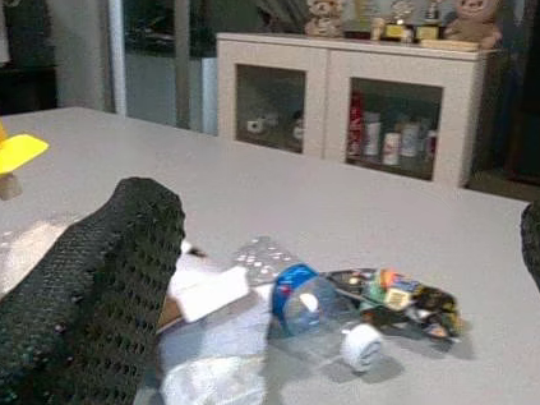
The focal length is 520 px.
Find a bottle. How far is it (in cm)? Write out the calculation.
Pixel: (312, 313)
Opposite edges: (284, 329), (330, 283)
Size in the image = √((330 − 284)² + (329 − 283)²) = 65 px
True size ≈ 4.7 cm
Distance from the camera = focal length × true size / size in the image = 520 × 4.7 / 65 = 37.6 cm
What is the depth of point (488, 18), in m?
1.290
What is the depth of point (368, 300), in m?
0.403
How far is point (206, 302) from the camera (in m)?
0.315
